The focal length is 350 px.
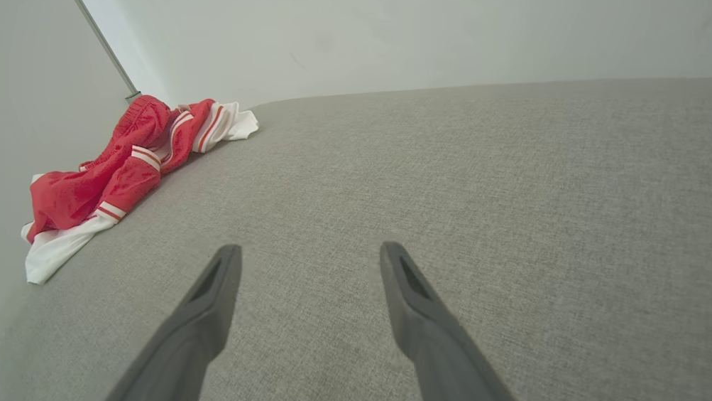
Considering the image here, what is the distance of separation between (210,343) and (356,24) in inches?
24.44

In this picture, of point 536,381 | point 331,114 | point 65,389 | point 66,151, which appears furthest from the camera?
point 66,151

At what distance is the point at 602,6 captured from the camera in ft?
1.432

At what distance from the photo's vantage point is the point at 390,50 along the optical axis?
1.979 ft

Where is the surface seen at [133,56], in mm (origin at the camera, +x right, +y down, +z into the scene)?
(-643, -417, 1001)

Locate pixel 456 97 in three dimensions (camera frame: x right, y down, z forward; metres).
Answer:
(0.093, -0.096, 0.351)

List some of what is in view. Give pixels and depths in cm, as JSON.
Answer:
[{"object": "garment", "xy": [117, 174], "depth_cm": 36.9}]

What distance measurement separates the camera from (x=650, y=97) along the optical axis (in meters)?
0.259

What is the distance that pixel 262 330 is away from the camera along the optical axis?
0.180 m

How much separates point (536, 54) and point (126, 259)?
0.539m

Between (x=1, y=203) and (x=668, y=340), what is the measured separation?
117.4cm

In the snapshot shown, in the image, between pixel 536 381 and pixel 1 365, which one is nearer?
pixel 536 381

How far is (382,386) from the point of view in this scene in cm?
14.0

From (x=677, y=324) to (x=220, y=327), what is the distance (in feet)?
0.519

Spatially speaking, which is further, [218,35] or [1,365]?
[218,35]

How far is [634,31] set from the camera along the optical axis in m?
0.431

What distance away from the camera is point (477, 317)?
0.496ft

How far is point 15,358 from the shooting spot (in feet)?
0.810
